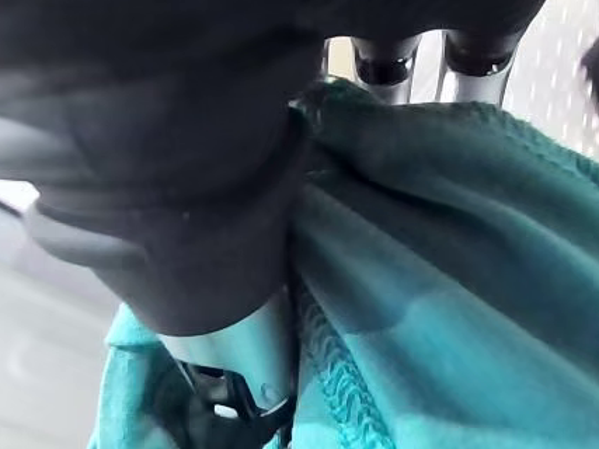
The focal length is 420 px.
> Is the point at [533, 153] more in the foreground than the point at [390, 70]?
yes
> Can you tell me which is farther away, the point at [333, 219] or the point at [4, 404]?
point at [4, 404]
> Is the point at [125, 233] nearer the camera than the point at [429, 145], or is it the reverse?
point at [125, 233]
